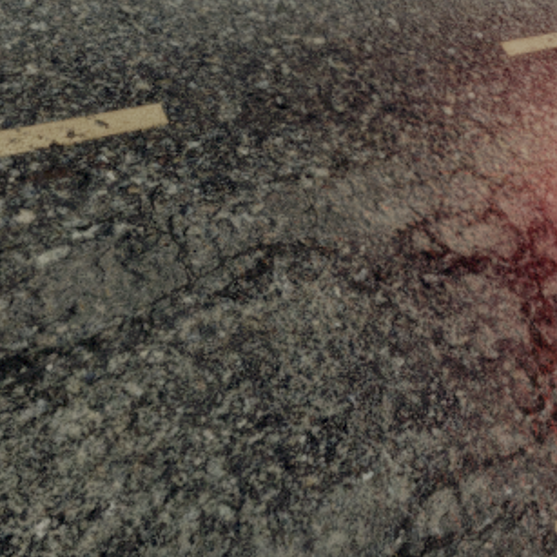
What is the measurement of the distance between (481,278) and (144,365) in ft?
7.85

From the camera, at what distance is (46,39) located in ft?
12.7

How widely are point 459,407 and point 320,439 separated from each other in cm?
97

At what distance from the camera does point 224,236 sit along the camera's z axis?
3712mm

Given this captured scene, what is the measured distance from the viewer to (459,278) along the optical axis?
4.13 metres

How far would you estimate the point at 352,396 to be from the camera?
362cm

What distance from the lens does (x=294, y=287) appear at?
373 cm

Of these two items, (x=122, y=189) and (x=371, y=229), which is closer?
(x=122, y=189)

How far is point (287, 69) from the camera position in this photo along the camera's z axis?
4.36 metres

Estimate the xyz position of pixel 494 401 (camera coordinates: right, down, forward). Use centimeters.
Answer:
(142, 77, 389)

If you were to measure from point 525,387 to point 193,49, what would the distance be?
11.0 ft

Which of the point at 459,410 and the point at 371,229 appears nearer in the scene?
the point at 459,410

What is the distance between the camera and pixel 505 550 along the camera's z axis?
11.8 feet

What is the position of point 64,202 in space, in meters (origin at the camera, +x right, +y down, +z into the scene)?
(-1.24, -0.48, 3.50)

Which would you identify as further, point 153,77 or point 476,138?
point 476,138

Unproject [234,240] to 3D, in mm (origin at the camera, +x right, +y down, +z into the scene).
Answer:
(-260, -268, 3726)

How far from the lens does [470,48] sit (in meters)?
5.11

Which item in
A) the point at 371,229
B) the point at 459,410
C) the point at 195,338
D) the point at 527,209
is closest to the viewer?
the point at 195,338

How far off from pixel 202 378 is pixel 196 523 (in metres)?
0.68

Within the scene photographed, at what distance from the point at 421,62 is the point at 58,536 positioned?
166 inches

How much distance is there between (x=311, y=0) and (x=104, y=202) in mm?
2637

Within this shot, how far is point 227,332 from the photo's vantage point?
3.52m

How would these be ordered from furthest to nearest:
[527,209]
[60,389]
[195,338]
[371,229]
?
1. [527,209]
2. [371,229]
3. [195,338]
4. [60,389]
